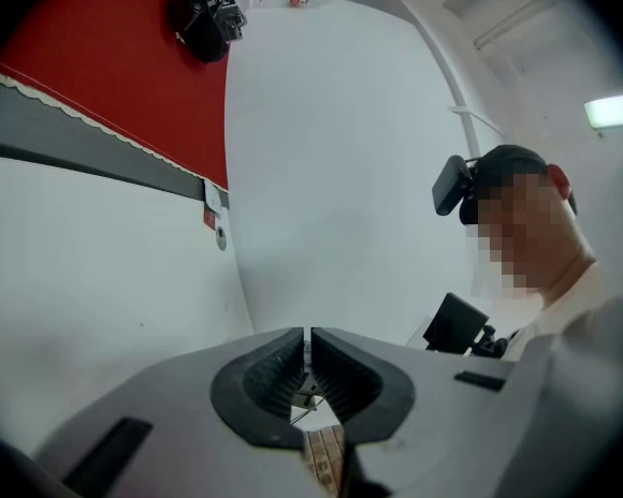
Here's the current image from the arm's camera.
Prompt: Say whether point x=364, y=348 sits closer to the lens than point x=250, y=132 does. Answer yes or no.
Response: Yes.

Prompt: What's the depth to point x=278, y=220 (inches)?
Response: 18.8 inches.

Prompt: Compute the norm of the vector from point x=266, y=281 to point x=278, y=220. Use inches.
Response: 7.8 inches.

